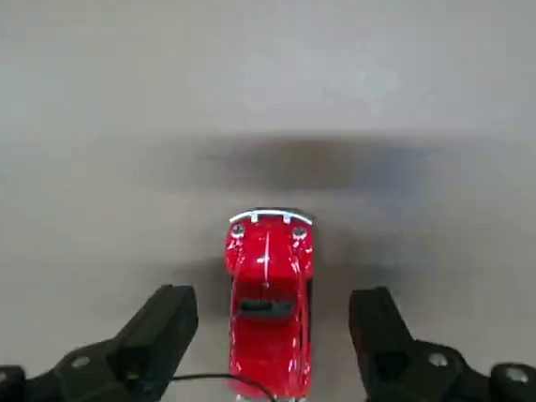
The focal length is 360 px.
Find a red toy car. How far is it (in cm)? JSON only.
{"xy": [270, 240], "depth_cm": 16.8}
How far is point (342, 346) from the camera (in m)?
0.199
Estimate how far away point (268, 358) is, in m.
0.165
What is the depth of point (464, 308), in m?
0.192
